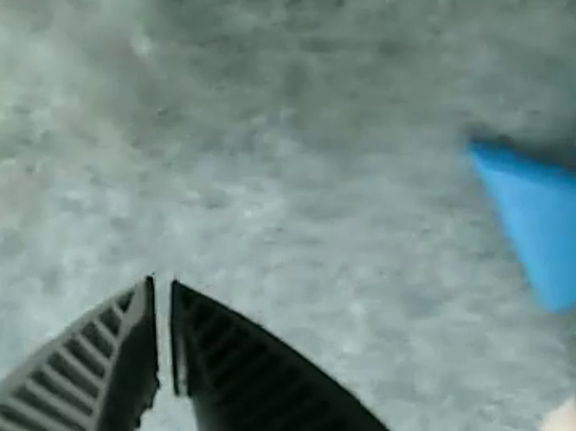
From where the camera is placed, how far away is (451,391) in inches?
6.37

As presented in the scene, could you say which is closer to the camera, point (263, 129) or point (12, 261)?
point (263, 129)

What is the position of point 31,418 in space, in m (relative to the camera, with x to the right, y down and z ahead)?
(-0.033, 0.026, 0.091)

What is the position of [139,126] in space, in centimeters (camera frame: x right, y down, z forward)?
(-3.1, -1.9, 14.9)

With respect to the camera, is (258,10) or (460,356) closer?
(258,10)

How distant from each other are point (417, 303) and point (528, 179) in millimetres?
35

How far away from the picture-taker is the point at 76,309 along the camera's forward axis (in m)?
0.168

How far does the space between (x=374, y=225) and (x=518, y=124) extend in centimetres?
3.3

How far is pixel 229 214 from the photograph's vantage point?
15.4 cm

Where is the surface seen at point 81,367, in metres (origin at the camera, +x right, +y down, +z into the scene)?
(-0.029, 0.021, 0.100)

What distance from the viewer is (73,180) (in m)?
0.156

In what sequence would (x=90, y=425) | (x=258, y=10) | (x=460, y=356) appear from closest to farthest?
(x=90, y=425)
(x=258, y=10)
(x=460, y=356)

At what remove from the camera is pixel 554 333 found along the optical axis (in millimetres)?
153

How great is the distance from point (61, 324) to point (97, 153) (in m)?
0.045

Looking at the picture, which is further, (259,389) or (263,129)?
(263,129)

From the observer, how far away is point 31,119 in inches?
5.95

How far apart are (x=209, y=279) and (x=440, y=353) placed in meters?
0.052

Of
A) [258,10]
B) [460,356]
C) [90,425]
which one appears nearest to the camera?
[90,425]

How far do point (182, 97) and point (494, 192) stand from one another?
63mm

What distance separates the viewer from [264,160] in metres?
0.148

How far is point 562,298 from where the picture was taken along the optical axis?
144 mm

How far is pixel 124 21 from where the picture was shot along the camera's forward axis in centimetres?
14.1

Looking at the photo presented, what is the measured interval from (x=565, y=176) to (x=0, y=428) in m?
0.106
